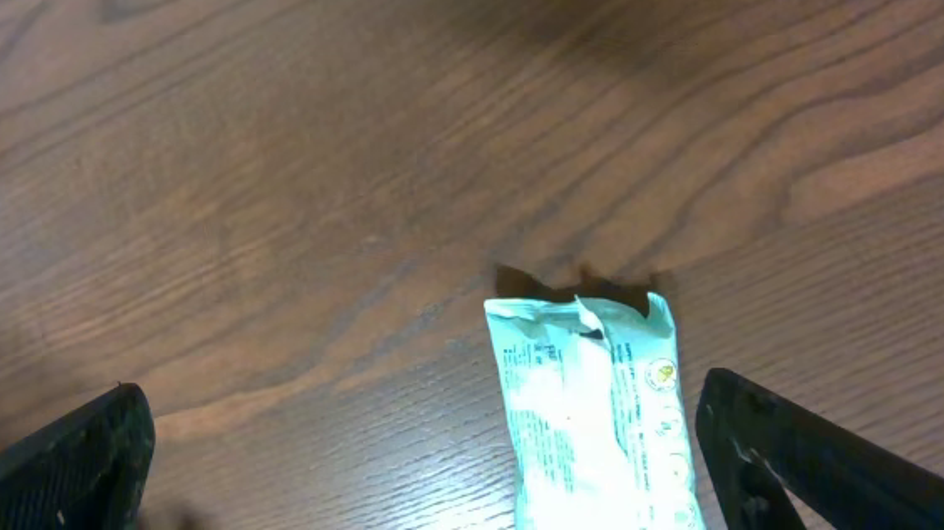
Query: How far do the fingertips need to slide left or right to match up with the pale green packet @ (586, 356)? (Unit: cm) Tell me briefly.
Result: Roughly 7.0 cm right for the pale green packet.
Query: What forward distance along the tool axis separates the fingertips from the pale green packet? (Unit: cm) Tell me briefly.
Result: Roughly 10.6 cm.
